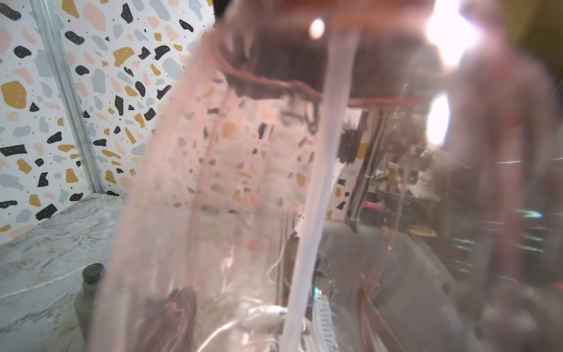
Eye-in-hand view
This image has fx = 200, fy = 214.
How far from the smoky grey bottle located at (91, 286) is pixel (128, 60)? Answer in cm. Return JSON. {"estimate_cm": 64.9}
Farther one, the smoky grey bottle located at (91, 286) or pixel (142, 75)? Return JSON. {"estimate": "pixel (142, 75)"}
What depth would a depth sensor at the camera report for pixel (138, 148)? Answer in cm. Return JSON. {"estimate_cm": 75.2}
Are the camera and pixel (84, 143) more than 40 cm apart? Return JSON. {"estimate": true}
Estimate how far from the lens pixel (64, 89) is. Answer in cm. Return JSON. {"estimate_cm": 63.3}
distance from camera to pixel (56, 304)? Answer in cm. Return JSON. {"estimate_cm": 40.3}
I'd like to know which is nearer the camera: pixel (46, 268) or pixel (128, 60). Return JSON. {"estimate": "pixel (46, 268)"}
